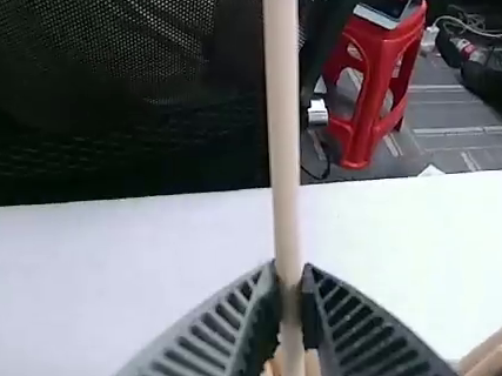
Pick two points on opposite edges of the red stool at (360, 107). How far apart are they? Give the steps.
True span ≈ 40.7 cm
Edge pixels: (346, 167), (379, 27)
Span in pixels = √((379 - 346)² + (167 - 27)²) = 144 px
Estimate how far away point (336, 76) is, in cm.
165.3
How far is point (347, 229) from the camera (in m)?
0.43
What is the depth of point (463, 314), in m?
0.40
